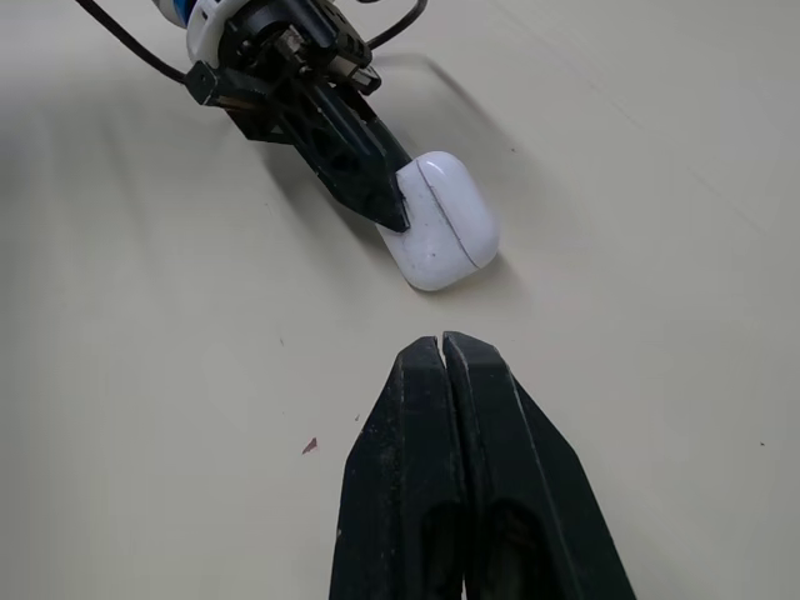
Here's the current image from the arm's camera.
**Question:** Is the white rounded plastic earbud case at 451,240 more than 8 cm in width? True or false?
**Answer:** False

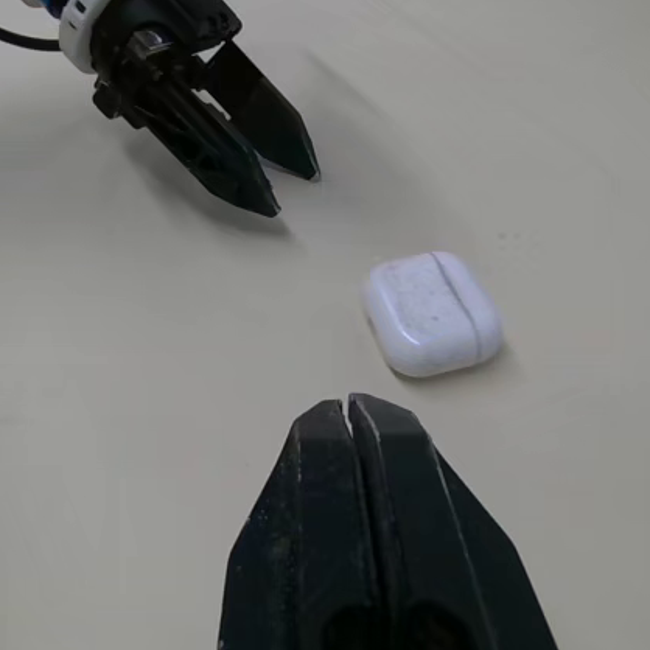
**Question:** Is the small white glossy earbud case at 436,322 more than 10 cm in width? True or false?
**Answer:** False

